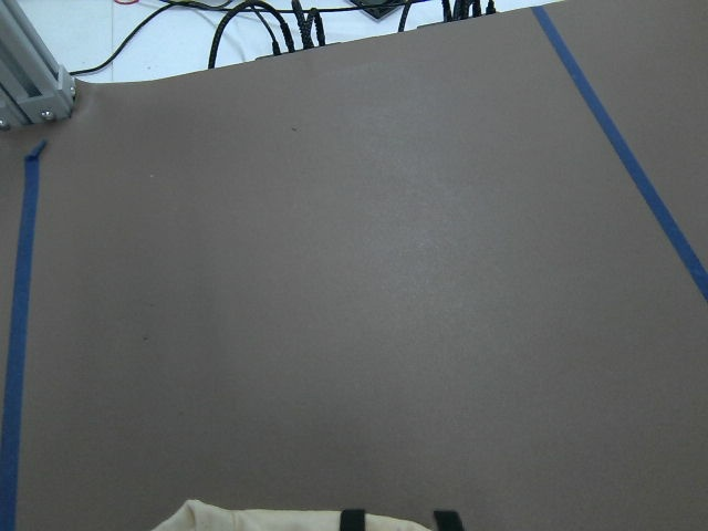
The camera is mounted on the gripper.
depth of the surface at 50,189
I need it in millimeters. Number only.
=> 351
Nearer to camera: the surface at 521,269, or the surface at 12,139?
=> surface at 521,269
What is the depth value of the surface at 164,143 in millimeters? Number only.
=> 367
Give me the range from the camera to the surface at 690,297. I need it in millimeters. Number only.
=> 295
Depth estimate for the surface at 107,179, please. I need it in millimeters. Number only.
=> 354
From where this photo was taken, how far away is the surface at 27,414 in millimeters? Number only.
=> 279
